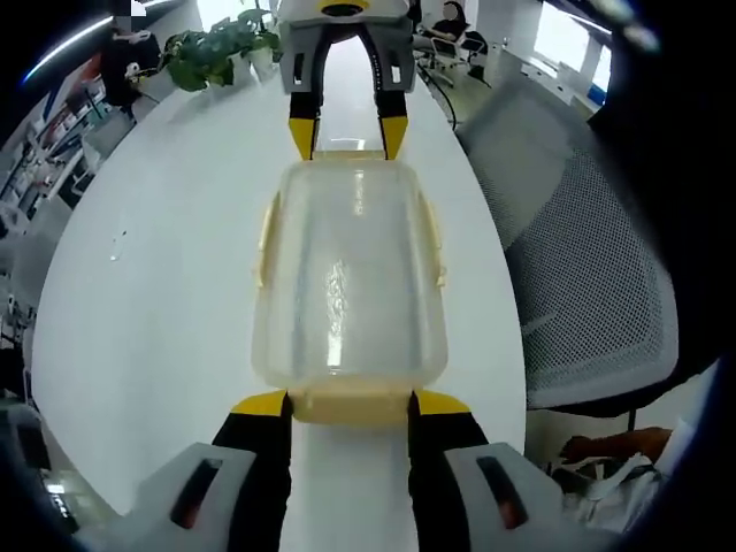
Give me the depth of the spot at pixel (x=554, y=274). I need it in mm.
~206 mm.
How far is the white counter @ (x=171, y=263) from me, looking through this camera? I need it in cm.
~25.2 cm.
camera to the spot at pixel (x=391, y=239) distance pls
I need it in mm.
~189 mm.
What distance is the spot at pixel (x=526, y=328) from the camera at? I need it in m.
~0.226 m.
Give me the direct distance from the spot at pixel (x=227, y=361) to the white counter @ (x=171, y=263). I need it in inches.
~6.5 in.
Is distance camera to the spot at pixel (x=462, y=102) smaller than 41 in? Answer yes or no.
No.
